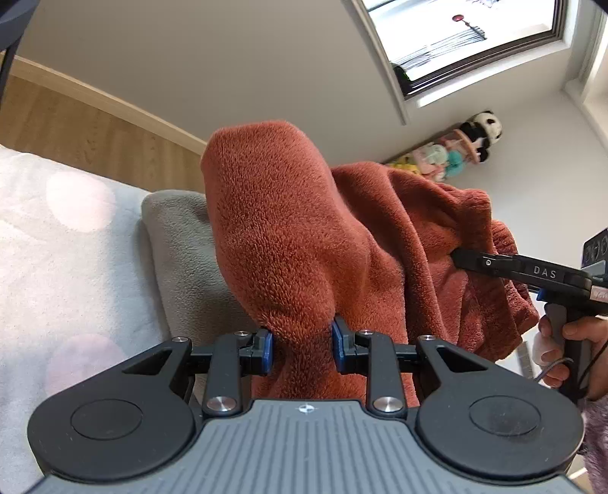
<question>Which object lies further away from the lens, the point at (x=110, y=162) or the point at (x=318, y=482)?</question>
<answer>Looks like the point at (x=110, y=162).</answer>
<question>Find the distance between the point at (x=546, y=241) and the camera.</question>
<answer>Estimated at 1320 mm.</answer>
<question>I'd like the distance from the camera to the point at (x=345, y=345).</question>
<answer>About 107 mm.</answer>
<question>In this picture, how far from the camera is the point at (x=535, y=157)?</question>
<answer>1373 mm from the camera.</answer>
<question>How far off is the point at (x=280, y=294) from whoever took this picture?</question>
<answer>Its depth is about 125 mm.</answer>
<question>How far back from the lens is the point at (x=271, y=86)?</question>
<answer>Approximately 983 mm.</answer>
